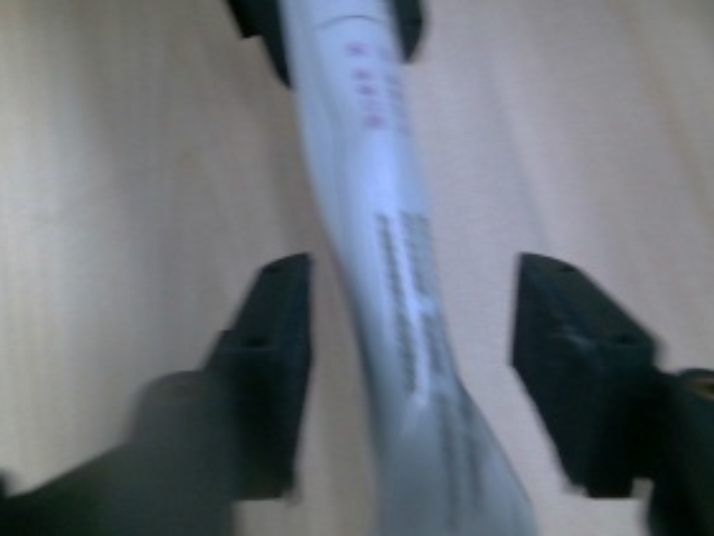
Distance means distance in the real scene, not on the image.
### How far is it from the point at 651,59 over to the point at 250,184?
136 mm.

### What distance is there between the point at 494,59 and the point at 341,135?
99 mm.

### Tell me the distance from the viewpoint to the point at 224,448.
62 mm.

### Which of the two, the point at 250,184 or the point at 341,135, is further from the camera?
The point at 250,184.

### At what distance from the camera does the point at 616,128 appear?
173 mm.

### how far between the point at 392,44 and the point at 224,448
83 mm.

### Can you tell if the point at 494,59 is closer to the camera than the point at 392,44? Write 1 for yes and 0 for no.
0

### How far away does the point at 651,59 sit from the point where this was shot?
177 mm.

